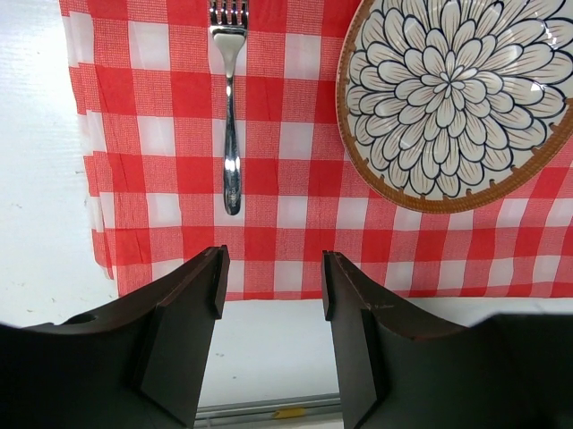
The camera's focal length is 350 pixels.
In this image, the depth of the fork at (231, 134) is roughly 27.7 centimeters.
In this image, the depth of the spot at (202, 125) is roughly 27.3 centimeters.
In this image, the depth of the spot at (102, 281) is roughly 32.6 centimeters.
